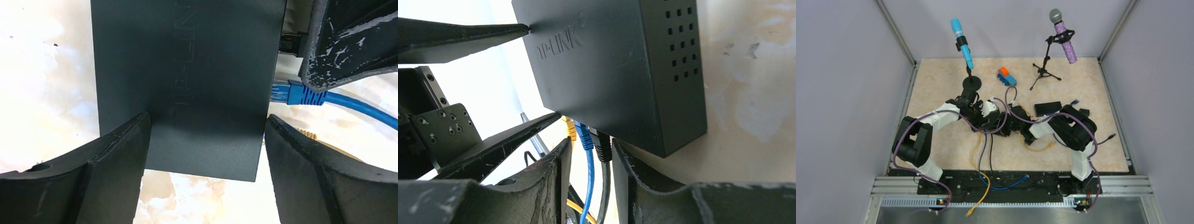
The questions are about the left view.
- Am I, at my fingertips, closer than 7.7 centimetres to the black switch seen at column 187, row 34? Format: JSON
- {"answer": true}
